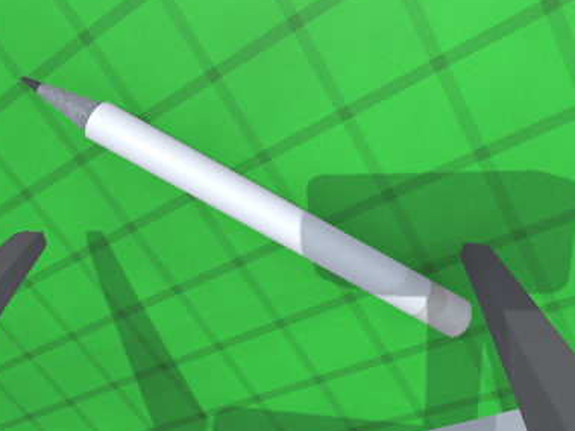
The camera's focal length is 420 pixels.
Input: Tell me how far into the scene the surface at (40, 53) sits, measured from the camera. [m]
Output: 0.112
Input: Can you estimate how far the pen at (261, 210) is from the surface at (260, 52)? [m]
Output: 0.039
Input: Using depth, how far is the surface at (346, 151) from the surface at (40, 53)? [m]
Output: 0.086
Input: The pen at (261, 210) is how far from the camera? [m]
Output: 0.108
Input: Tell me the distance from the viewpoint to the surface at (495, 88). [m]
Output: 0.094
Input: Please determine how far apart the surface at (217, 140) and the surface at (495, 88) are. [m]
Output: 0.070
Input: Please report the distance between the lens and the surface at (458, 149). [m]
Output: 0.102
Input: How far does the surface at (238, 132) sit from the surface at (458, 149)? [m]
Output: 0.056
